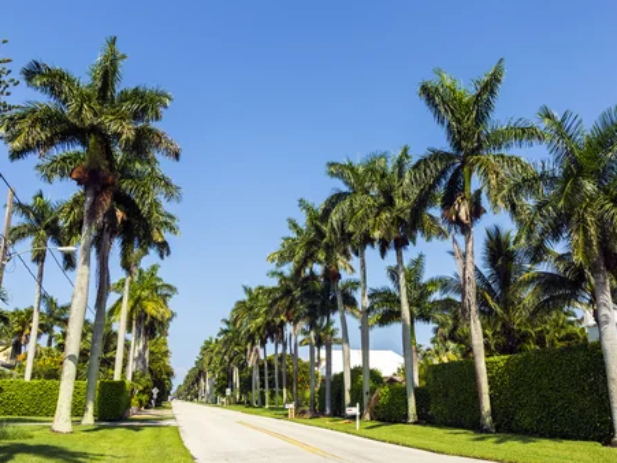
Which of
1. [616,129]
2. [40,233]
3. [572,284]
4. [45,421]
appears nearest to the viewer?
[616,129]

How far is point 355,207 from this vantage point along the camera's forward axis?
33.1 metres

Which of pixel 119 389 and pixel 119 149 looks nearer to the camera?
pixel 119 149

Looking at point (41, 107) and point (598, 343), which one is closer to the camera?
point (598, 343)

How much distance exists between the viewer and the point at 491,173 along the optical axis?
865 inches

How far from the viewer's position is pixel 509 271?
92.9ft

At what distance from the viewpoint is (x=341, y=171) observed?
115 feet

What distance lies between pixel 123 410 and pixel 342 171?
21618 millimetres

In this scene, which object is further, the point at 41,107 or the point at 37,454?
the point at 41,107

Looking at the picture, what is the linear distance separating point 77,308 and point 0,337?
9.45ft

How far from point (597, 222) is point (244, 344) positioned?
211 feet

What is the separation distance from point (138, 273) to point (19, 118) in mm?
33628

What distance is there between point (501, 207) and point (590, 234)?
19.4 feet

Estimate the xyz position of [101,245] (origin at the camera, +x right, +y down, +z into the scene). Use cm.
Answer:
(-989, 70, 2665)

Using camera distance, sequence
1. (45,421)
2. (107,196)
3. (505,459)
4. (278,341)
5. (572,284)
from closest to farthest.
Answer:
(505,459) → (572,284) → (107,196) → (45,421) → (278,341)

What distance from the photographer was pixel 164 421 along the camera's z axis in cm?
3725

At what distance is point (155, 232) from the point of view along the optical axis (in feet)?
104

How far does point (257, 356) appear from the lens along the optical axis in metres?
80.0

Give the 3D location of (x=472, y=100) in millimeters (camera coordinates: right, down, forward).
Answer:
(7289, -5794, 23448)

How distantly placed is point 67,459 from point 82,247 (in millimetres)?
12252

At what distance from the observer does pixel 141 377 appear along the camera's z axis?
5519 cm

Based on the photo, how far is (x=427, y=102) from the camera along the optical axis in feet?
80.0

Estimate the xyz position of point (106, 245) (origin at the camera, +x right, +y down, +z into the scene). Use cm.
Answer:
(-968, 70, 2662)
